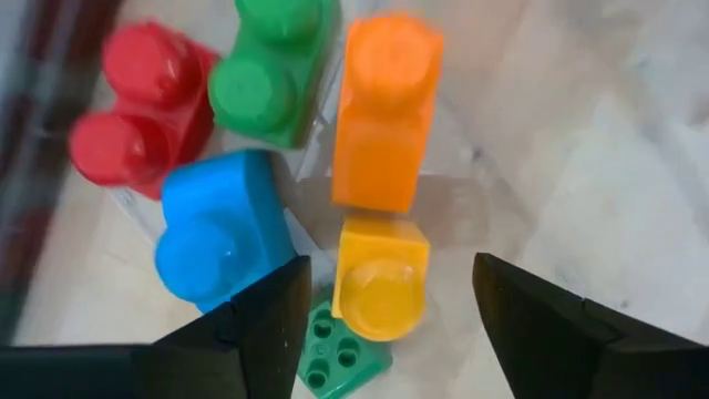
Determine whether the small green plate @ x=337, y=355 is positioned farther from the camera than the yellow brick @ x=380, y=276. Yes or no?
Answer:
yes
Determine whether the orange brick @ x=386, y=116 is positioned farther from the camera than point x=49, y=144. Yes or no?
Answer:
no
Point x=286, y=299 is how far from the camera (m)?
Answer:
0.080 meters
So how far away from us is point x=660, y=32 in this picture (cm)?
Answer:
14.6 centimeters
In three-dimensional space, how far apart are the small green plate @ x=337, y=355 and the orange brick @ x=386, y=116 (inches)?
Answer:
3.7 inches
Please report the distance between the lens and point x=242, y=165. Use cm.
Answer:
12.3 centimeters
